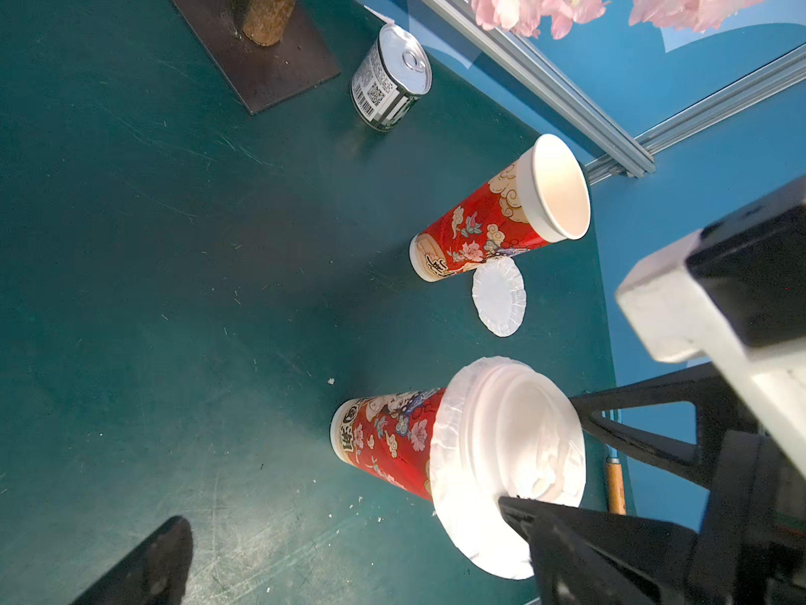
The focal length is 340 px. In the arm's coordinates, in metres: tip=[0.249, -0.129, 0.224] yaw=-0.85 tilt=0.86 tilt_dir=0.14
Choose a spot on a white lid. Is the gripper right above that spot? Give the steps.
White lid: at (509, 439)
Going straight down, the gripper lands at: (216, 443)
Offset right in the picture ~ 0.108 m
Offset up in the picture ~ 0.012 m
Picture right, in the arm's axes = (cos(yaw), sin(yaw)) = (cos(-0.85), sin(-0.85)) = (0.660, -0.751)
Picture up, in the arm's axes = (-sin(yaw), cos(yaw)) = (0.751, 0.660)
Move = offset right * picture right + offset up * picture up = 0.108 * (0.660, -0.751) + 0.012 * (0.751, 0.660) = (0.080, -0.073) m
New position = tip + move = (0.249, -0.129) + (0.080, -0.073) = (0.329, -0.202) m
Distance to move = sqrt(0.080**2 + (-0.073)**2) = 0.108 m
Lined up (within 0.02 m)? 0.108 >= 0.02, so no
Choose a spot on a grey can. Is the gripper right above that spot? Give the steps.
Grey can: at (391, 80)
Going straight down, the gripper lands at: (216, 443)
Offset right in the picture ~ 0.136 m
Offset up in the picture ~ 0.347 m
Picture right, in the arm's axes = (cos(yaw), sin(yaw)) = (cos(-0.85), sin(-0.85)) = (0.660, -0.751)
Picture up, in the arm's axes = (-sin(yaw), cos(yaw)) = (0.751, 0.660)
Move = offset right * picture right + offset up * picture up = 0.136 * (0.660, -0.751) + 0.347 * (0.751, 0.660) = (0.350, 0.127) m
New position = tip + move = (0.249, -0.129) + (0.350, 0.127) = (0.599, -0.002) m
Distance to move = sqrt(0.350**2 + 0.127**2) = 0.372 m
Lined up (within 0.02 m)? 0.372 >= 0.02, so no
